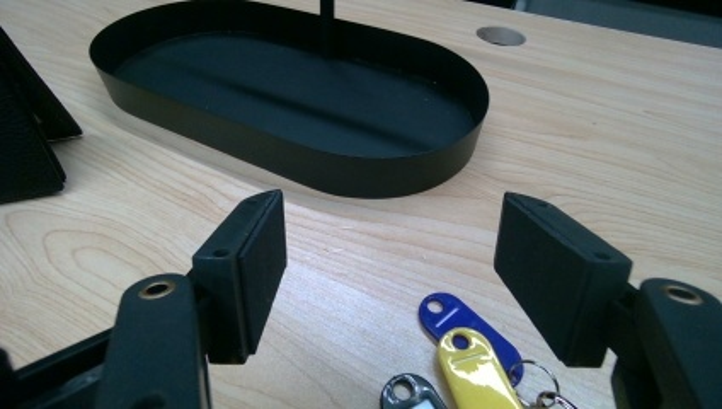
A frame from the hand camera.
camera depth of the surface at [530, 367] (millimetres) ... 145
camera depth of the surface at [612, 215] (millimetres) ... 206
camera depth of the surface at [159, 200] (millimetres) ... 202
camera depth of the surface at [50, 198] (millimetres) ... 200
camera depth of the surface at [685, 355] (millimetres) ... 51
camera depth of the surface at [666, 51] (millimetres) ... 364
